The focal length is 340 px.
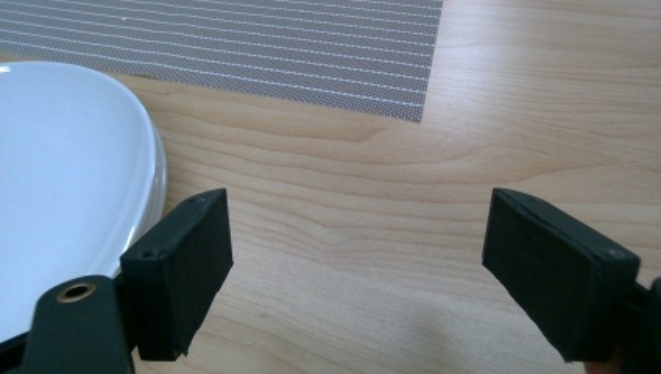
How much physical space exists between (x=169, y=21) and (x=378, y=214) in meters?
0.234

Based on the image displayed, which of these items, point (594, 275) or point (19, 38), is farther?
point (19, 38)

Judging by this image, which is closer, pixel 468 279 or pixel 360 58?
pixel 468 279

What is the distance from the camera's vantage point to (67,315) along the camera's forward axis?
0.180ft

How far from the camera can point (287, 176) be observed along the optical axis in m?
0.171

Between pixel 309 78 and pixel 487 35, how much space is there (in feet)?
0.425

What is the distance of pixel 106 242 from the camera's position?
5.64 inches

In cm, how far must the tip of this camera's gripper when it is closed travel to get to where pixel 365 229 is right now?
4.2

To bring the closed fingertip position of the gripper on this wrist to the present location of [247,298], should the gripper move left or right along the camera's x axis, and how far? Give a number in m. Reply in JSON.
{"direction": "left", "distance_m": 0.042}

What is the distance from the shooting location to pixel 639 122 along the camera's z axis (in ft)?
0.594

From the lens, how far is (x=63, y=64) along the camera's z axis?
18.4cm

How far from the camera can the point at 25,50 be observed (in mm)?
251

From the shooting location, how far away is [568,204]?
15.4cm

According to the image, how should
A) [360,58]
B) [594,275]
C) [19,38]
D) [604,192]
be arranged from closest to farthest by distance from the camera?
[594,275], [604,192], [360,58], [19,38]

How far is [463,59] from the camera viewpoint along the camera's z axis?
0.220 m

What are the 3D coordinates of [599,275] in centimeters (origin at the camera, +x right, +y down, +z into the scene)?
(4.8, 1.6, 6.0)

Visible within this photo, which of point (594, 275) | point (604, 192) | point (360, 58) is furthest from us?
point (360, 58)

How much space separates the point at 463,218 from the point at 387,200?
0.115ft

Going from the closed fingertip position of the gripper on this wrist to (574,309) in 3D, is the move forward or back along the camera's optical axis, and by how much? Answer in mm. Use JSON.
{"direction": "back", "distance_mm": 47}

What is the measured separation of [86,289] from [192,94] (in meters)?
0.174

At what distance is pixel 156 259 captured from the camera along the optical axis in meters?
0.062

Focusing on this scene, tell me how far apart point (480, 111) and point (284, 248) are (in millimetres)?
134

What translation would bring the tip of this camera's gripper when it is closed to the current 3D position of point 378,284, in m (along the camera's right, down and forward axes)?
(0.011, 0.033, 0.025)

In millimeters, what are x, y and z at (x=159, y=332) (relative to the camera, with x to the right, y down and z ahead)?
(-33, 29, 66)

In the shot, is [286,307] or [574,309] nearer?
[574,309]

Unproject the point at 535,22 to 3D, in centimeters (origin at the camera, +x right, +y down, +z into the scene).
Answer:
(14.7, -11.8, 24.1)

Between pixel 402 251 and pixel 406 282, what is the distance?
1.4 centimetres
